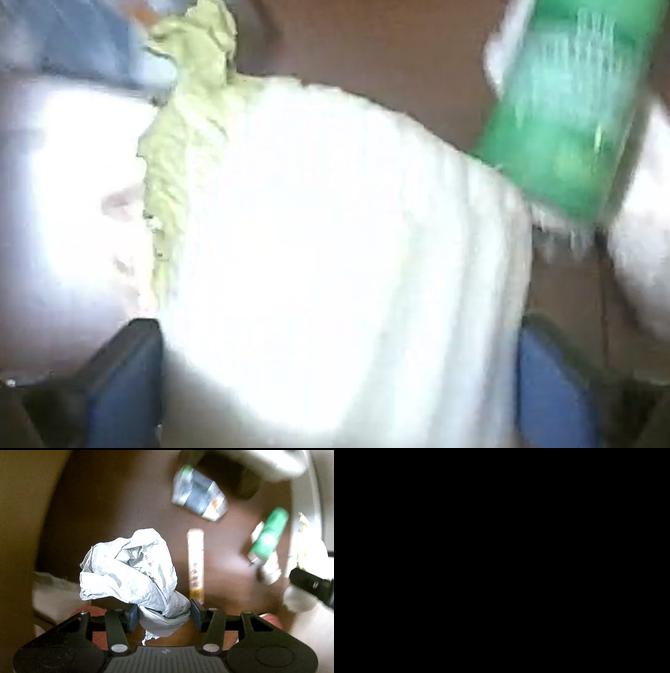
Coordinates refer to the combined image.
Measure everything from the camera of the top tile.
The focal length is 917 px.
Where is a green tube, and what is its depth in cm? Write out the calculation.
Location: (593, 36)
Edge pixels: (527, 5), (655, 50)
Size in the image = sqrt((655 - 527)^2 + (50 - 5)^2) = 136 px
Physical size: about 5.0 cm
Distance from the camera = focal length * physical size / size in the image = 917 * 5.0 / 136 = 33.7 cm
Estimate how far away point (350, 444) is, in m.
0.12
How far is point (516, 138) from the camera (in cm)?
31.3
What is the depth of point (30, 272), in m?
0.36
